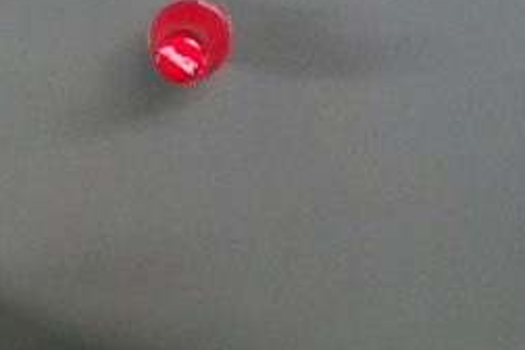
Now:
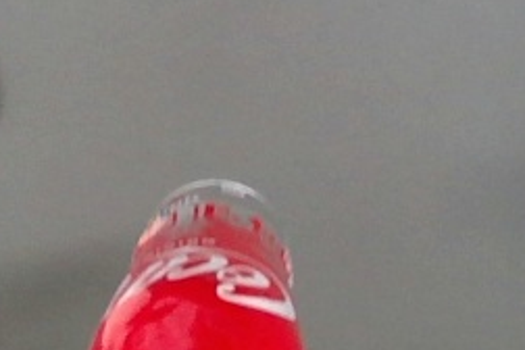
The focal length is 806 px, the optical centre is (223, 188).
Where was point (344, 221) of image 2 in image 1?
[243, 82]
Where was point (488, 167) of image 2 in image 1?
[377, 30]
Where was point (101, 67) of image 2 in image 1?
out of view
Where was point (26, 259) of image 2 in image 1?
out of view
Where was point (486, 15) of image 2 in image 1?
out of view
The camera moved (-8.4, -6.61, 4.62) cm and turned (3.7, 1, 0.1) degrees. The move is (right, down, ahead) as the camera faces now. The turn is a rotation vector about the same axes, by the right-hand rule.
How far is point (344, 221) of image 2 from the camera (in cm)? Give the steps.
Match in image 1: (243, 82)
Lens distortion: small
Corrected for the turn = (243, 82) rotated by (-3.7, -1, -0.1) degrees = (229, 135)
Shift in x = 229 − 344 = -115 px
Pixels from centre = 229 − 223 = 6 px
Depth = (focal length × move right − pixels from centre × move ahead) / shift = (806 × (-8.4) − 6 × 4.62) / (-115) = (-6770.4 − 27.72) / (-115) = -6798.12 / (-115) = 59.1 cm
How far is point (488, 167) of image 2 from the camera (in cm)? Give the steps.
Match in image 1: (377, 30)
Lens distortion: small
Corrected for the turn = (377, 30) rotated by (-3.7, -1, -0.1) degrees = (361, 84)
Shift in x = 361 − 488 = -127 px
Pixels from centre = 361 − 223 = 138 px
Depth = (focal length × move right − pixels from centre × move ahead) / shift = (806 × (-8.4) − 138 × 4.62) / (-127) = (-6770.4 − 637.56) / (-127) = -7407.96 / (-127) = 58.3 cm
